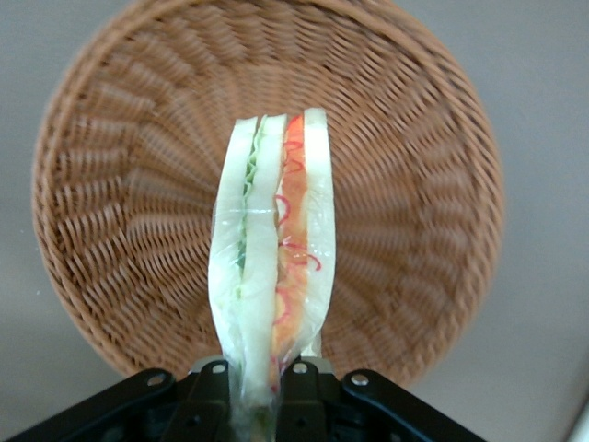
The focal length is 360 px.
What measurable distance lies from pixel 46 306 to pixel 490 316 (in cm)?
36.9

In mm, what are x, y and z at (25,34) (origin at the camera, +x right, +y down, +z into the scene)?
(-190, -134, 249)

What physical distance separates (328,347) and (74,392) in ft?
0.766

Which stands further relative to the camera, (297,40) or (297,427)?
(297,40)

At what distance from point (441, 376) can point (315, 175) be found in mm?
244

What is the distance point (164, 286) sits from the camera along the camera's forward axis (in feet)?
0.909

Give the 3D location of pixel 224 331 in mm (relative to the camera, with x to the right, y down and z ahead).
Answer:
(-26, 37, 127)

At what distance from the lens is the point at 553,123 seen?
254 millimetres

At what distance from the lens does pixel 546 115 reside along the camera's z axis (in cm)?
25.3

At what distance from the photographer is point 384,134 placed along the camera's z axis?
0.807 ft

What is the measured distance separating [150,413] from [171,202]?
18.4 cm

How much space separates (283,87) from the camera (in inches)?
9.53

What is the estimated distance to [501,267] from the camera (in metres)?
0.280

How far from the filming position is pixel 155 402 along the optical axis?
0.336ft

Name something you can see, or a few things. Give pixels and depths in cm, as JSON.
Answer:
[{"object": "sandwich", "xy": [272, 249], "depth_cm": 13.7}, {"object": "basket", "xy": [414, 184], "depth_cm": 25.2}]

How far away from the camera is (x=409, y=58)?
0.653 feet

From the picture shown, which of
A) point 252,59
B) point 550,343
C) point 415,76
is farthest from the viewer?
point 550,343

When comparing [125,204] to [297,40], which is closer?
[297,40]
